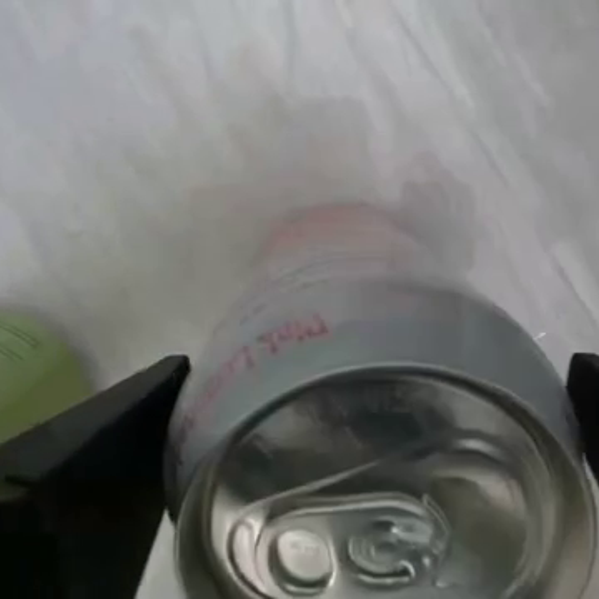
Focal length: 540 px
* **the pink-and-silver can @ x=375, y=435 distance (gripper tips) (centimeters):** 3.5
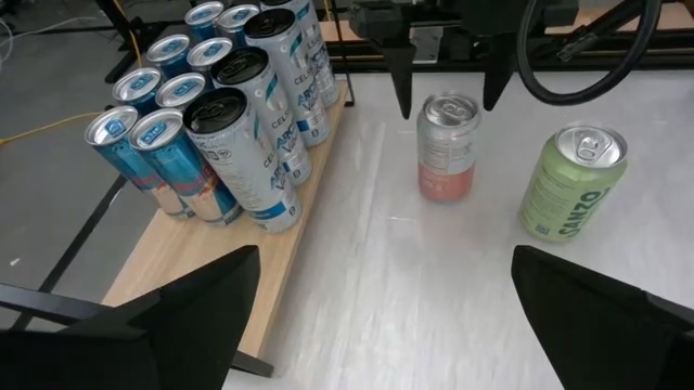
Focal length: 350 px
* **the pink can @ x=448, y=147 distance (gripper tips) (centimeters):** 26.1
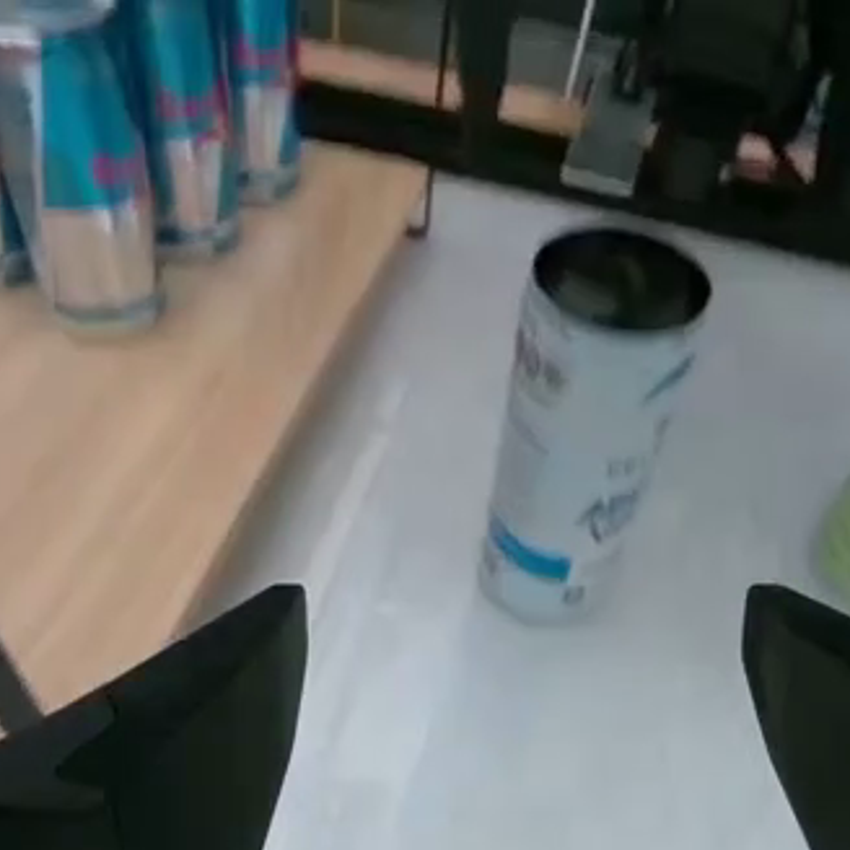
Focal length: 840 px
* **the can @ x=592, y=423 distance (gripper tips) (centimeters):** 15.6
